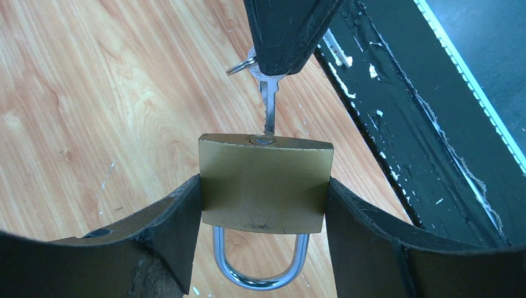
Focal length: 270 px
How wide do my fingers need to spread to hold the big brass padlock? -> 64 mm or so.
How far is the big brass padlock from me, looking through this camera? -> 130 mm or so.
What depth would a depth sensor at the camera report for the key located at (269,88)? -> Around 134 mm.
